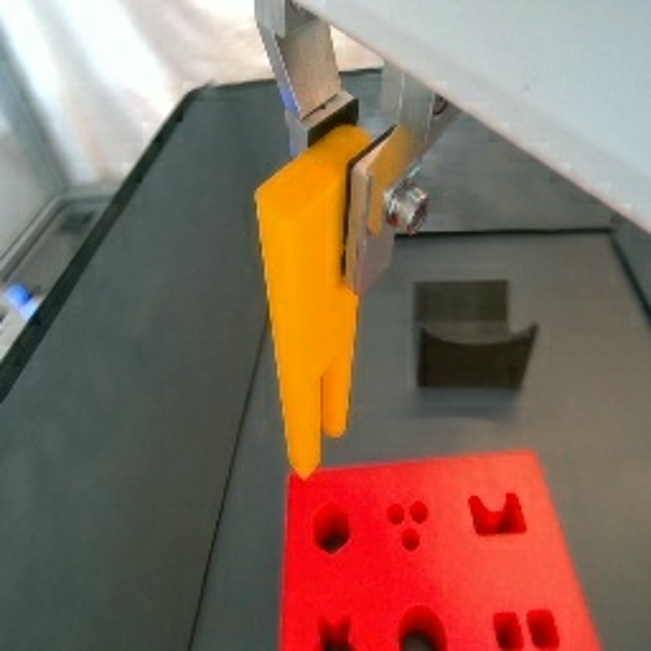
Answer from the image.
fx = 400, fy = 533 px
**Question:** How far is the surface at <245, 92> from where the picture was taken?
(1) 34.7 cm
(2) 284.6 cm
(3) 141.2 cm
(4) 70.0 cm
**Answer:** (4)

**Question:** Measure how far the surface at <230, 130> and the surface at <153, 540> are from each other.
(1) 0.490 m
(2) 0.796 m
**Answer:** (1)

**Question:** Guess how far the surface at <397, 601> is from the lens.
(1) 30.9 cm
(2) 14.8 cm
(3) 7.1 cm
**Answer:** (1)

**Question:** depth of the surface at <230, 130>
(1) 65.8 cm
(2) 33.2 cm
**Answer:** (1)

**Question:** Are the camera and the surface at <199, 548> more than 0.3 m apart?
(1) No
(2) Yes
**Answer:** (2)

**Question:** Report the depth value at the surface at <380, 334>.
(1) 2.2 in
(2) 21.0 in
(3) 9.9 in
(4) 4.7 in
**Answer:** (2)

